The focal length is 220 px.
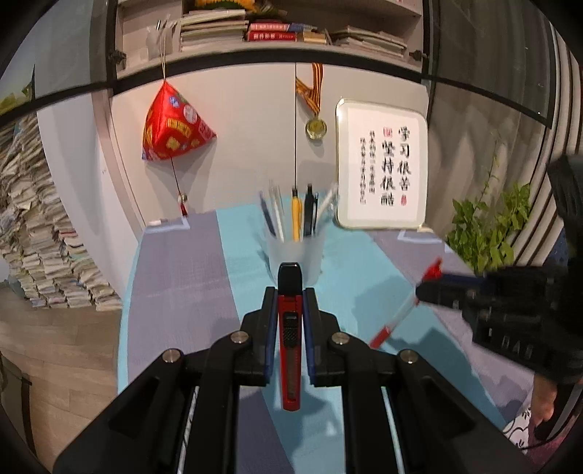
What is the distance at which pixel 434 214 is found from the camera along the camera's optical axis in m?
0.842

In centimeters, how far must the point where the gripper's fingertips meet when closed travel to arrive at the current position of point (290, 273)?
1.9

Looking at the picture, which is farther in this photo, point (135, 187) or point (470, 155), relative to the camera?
point (470, 155)

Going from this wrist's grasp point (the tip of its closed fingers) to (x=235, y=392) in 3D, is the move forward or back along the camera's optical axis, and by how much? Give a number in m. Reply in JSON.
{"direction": "back", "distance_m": 0.073}

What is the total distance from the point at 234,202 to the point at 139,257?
1.287ft

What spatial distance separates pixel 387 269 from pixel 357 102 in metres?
0.302

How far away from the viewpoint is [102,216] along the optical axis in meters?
0.489

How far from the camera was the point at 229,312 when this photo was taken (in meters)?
0.274

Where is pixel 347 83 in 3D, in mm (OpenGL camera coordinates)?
(163, 462, -537)

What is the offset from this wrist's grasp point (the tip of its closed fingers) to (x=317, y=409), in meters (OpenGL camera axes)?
(0.026, -0.143, -0.050)

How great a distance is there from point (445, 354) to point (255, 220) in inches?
15.53

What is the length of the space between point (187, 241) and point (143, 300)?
141 mm

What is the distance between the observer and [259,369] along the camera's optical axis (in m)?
0.066

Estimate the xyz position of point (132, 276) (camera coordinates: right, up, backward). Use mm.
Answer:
(-275, -67, -307)

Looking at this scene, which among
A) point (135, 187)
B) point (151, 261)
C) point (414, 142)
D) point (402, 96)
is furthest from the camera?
point (402, 96)

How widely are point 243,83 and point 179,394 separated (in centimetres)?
62.3

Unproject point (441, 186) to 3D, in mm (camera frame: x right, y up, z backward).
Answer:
(633, 218, -785)

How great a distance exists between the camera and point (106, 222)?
50.5 cm

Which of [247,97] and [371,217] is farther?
[247,97]

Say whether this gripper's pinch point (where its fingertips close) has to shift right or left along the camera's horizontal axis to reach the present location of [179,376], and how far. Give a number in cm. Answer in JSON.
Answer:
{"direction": "left", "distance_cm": 3.7}

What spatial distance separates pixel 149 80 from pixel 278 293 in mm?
636

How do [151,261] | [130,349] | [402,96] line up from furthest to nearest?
[402,96] → [151,261] → [130,349]

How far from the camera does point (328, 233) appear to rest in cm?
39.9

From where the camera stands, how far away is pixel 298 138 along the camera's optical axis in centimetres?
62.0

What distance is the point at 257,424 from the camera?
16.6 cm

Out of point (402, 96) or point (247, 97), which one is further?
point (402, 96)

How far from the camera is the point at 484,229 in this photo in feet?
1.805
